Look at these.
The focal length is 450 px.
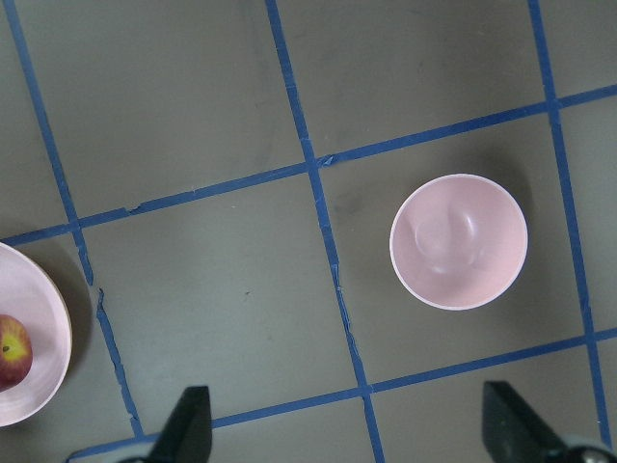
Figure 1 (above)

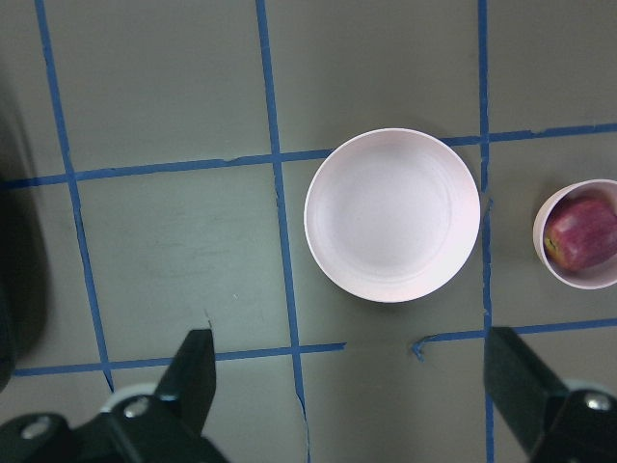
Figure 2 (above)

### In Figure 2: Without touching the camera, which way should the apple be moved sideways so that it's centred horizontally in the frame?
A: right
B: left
B

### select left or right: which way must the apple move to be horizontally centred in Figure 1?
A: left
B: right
B

